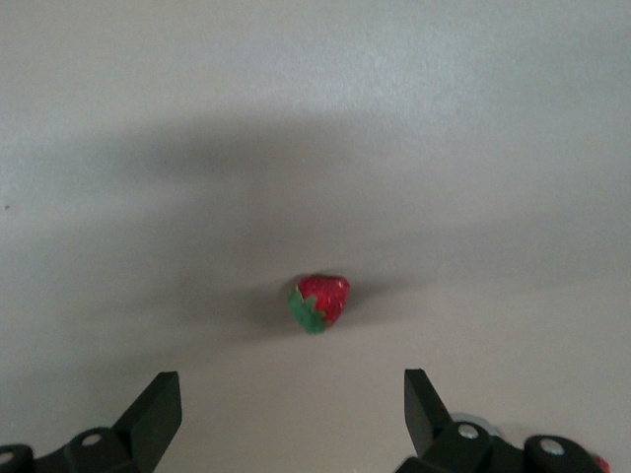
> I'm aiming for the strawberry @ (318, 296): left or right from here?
right
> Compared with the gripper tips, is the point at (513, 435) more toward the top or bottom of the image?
bottom
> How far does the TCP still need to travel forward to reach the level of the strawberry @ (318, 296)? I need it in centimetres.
5.4 cm
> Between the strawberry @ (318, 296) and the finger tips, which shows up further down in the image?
the finger tips
